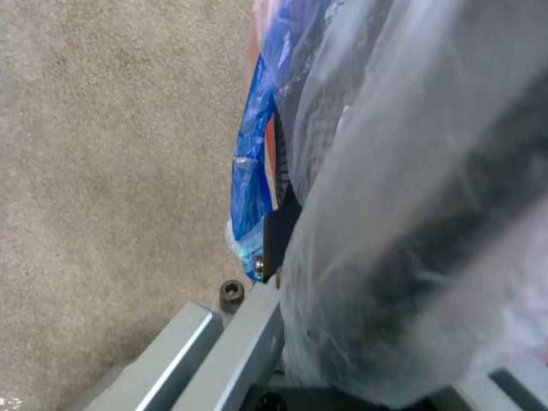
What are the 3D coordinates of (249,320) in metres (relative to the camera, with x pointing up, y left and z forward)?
(-0.024, 0.006, 0.078)

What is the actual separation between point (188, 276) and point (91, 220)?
12.7 cm

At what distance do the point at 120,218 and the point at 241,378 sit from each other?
0.320 m

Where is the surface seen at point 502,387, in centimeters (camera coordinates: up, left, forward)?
(-3.0, -5.1, 6.0)

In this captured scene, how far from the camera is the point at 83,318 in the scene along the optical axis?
0.332 m

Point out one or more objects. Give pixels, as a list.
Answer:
- blue-edged liner [248, 188]

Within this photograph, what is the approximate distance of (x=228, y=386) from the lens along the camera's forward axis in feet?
0.210

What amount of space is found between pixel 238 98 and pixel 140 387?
1.109ft

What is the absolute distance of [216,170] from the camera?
374 millimetres

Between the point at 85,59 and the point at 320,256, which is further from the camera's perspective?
the point at 85,59

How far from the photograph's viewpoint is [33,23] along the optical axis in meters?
0.276

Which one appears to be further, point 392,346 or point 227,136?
point 227,136

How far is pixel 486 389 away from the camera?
5.9cm

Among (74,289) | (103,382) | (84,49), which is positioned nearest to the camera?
(84,49)

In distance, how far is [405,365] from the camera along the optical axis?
61 millimetres

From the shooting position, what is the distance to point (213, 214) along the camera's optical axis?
1.250ft

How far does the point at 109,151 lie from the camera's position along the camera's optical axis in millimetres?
319
